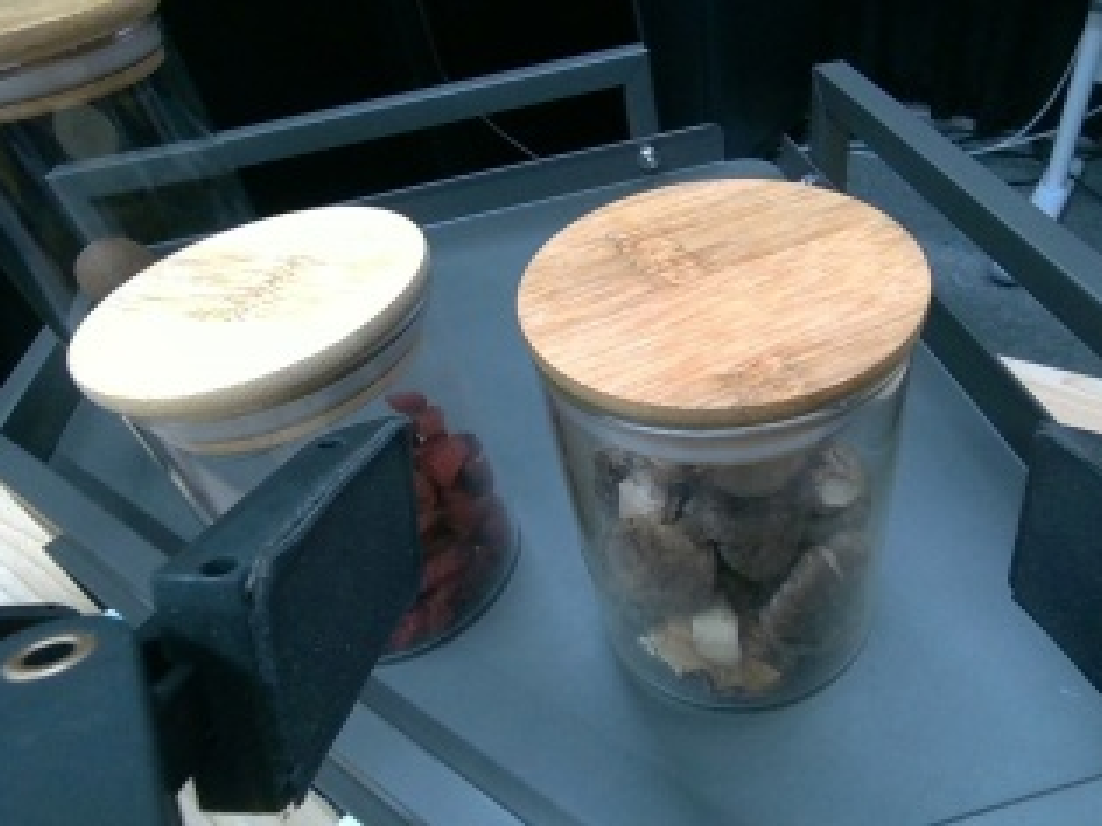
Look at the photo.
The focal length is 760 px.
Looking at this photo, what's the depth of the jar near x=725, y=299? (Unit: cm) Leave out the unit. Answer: 12.1
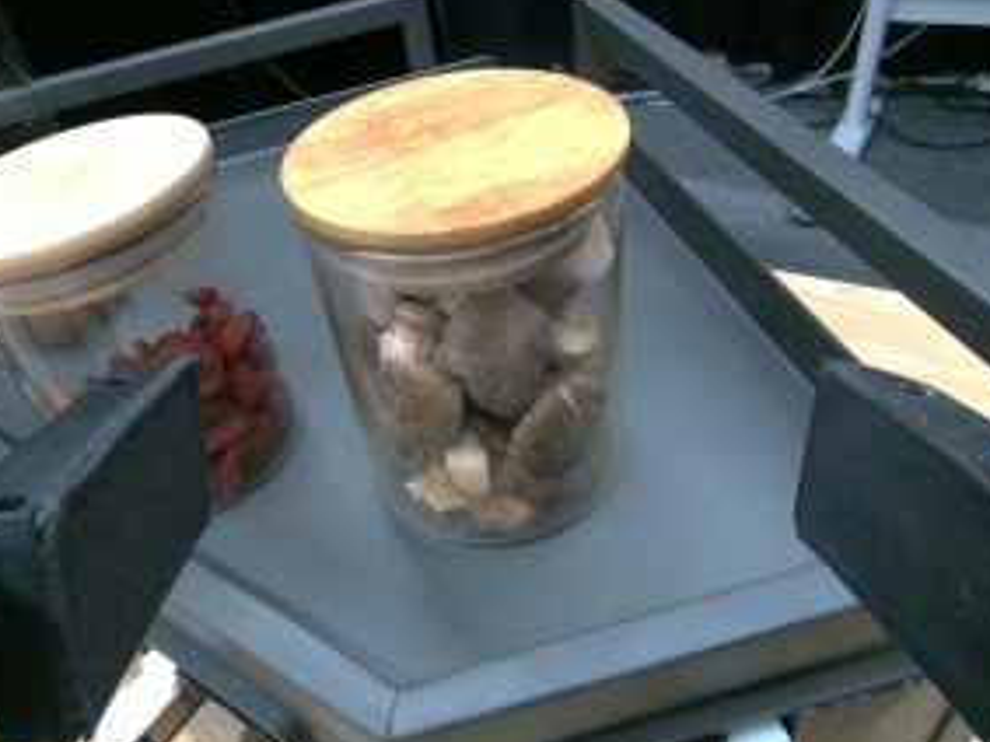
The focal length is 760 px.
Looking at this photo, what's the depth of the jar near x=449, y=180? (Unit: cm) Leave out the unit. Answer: 13.5
